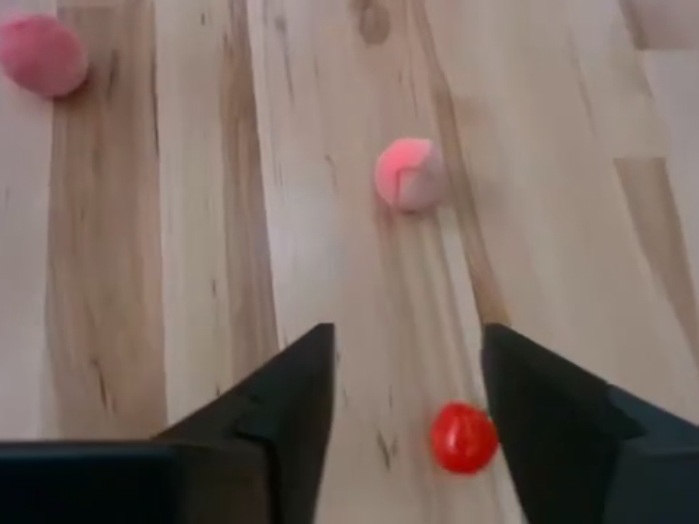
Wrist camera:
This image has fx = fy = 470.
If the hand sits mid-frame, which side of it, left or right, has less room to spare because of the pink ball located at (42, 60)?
Left
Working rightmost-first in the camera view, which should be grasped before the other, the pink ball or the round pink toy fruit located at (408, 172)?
The round pink toy fruit
